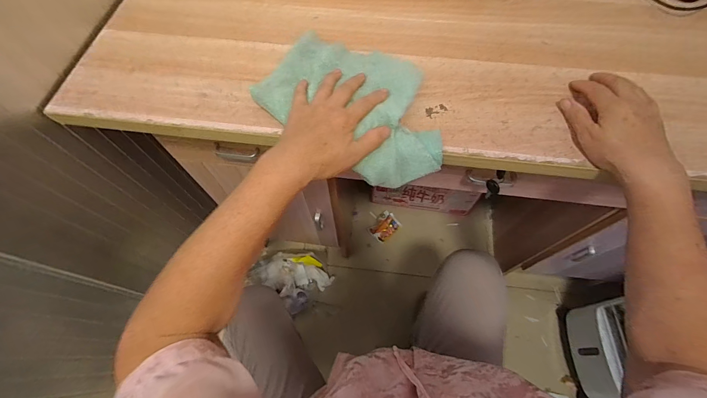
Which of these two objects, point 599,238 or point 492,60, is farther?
point 599,238

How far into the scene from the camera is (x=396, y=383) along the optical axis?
1.090 feet

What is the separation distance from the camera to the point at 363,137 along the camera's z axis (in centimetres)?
34.9

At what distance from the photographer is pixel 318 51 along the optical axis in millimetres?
427

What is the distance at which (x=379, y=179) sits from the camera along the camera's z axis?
0.36 m

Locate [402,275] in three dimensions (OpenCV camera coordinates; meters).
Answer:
(0.160, 0.248, 1.019)

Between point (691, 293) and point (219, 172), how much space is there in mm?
659

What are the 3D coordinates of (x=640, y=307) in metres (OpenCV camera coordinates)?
(0.300, 0.113, 0.328)

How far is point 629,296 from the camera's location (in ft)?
1.13

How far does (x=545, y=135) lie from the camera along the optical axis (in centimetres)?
38.2

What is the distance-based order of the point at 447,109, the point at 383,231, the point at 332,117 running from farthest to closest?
the point at 383,231 > the point at 447,109 > the point at 332,117

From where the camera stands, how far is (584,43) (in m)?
0.45

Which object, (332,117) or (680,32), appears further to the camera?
(680,32)

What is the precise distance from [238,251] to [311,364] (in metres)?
0.39

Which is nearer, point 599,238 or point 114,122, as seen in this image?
point 114,122

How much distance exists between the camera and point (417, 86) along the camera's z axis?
16.24 inches

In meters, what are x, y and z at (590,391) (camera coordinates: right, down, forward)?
(0.612, 0.497, 0.813)

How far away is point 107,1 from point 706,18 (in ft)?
3.02

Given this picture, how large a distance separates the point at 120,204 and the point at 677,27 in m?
0.93

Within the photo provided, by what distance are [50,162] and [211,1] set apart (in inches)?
13.21

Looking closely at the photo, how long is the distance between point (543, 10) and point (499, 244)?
0.70 metres

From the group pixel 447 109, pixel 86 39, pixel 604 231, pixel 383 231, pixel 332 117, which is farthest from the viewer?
pixel 383 231

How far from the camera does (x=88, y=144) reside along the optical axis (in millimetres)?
480
